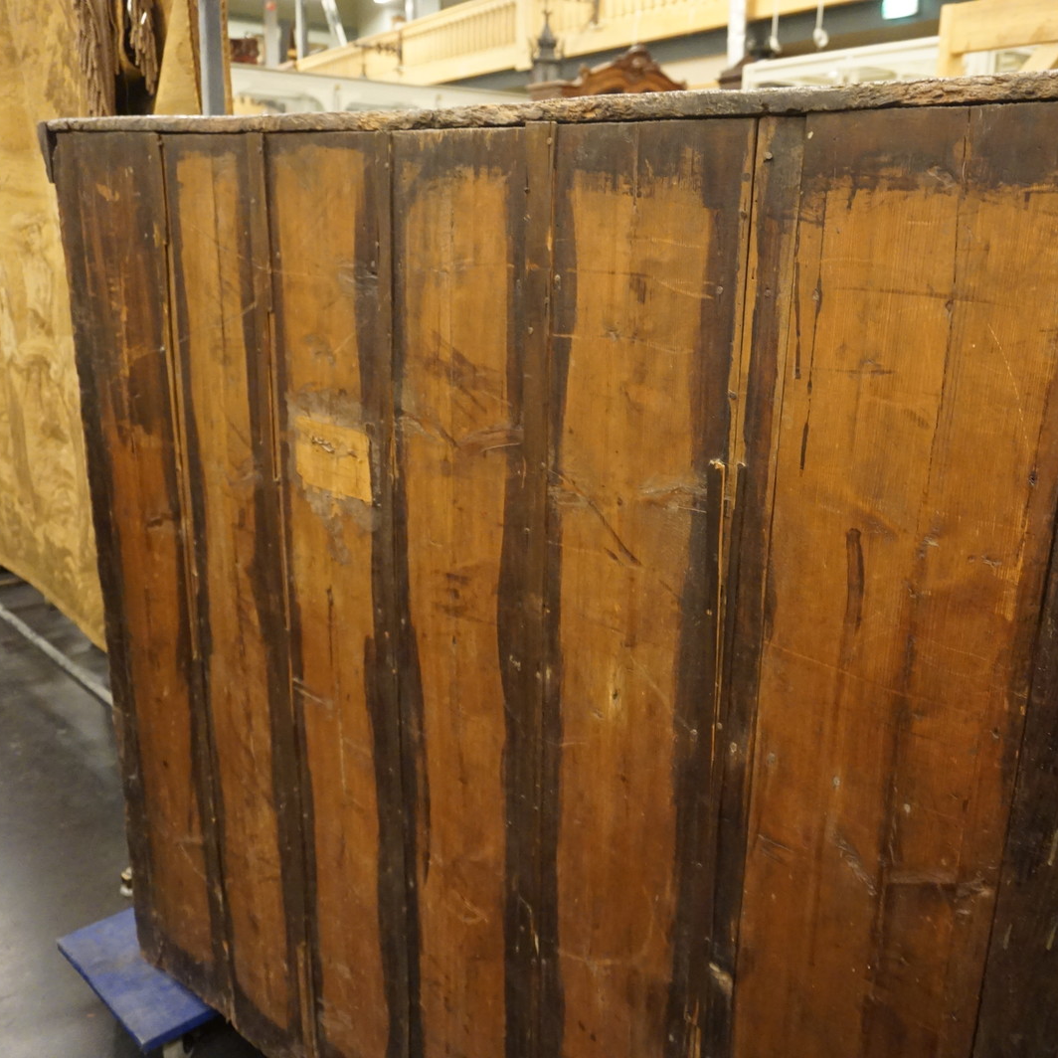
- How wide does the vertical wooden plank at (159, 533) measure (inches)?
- ~6.1 in
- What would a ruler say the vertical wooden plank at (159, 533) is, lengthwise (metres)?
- ~1.576 m
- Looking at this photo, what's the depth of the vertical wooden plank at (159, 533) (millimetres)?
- ~2436 mm
